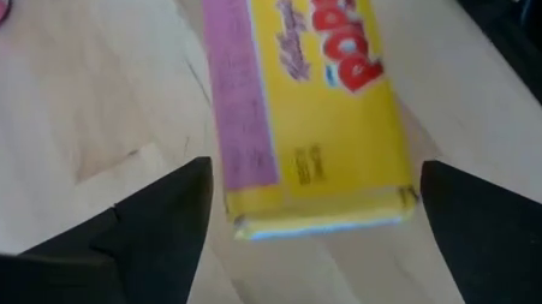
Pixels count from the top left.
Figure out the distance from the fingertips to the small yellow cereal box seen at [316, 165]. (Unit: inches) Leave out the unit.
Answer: 1.3
